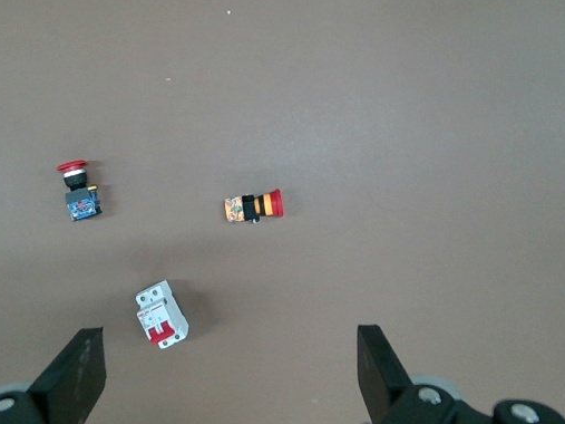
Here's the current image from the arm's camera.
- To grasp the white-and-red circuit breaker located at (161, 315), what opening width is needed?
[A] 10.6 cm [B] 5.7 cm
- B
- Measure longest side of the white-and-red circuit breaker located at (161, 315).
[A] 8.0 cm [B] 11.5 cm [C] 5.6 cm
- A
